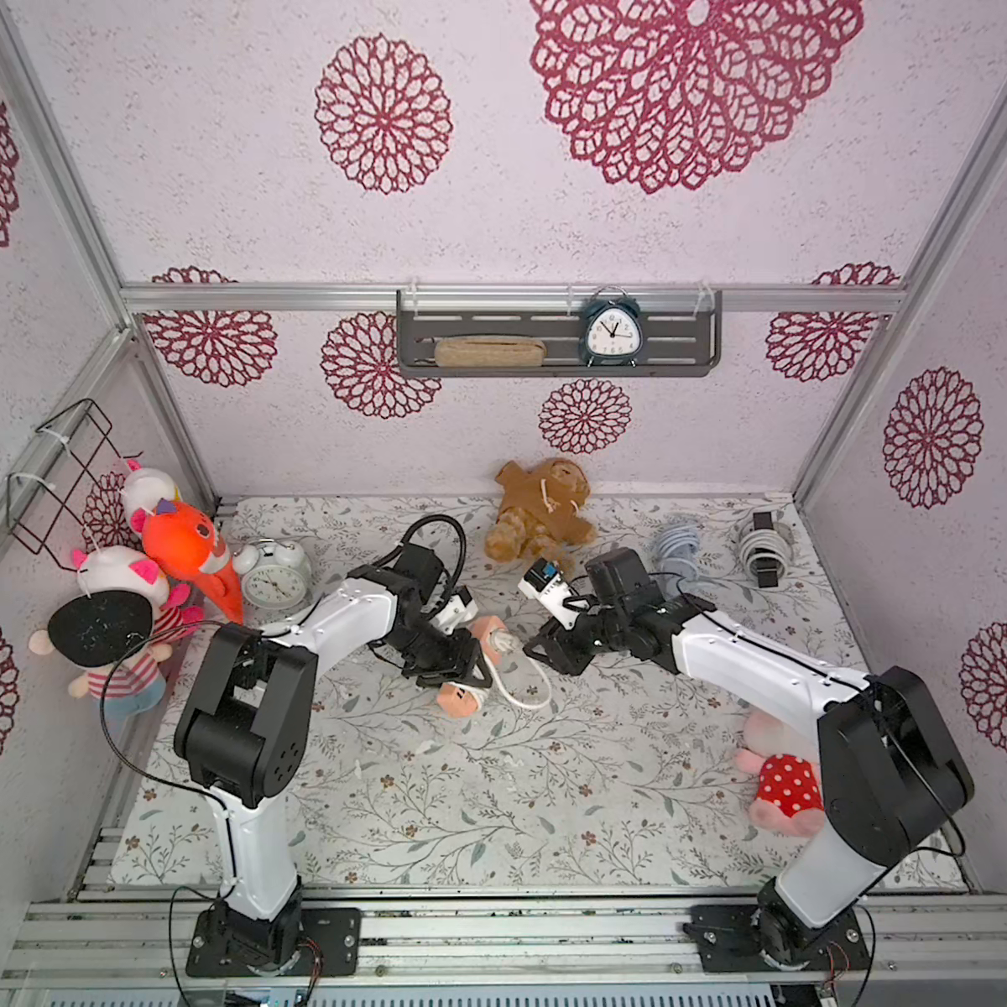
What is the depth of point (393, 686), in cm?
98.4
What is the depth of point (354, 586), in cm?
68.5
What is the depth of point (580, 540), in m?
1.16
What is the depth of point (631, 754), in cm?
91.2
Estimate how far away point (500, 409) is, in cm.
113.8
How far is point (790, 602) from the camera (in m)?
1.08
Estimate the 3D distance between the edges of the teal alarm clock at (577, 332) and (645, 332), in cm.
9.9
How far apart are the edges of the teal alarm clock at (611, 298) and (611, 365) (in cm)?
9.6
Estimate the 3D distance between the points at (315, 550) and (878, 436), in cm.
100.4
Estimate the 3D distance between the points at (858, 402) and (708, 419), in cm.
24.3
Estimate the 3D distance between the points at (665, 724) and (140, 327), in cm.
101.7
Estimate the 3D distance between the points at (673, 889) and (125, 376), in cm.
112.9
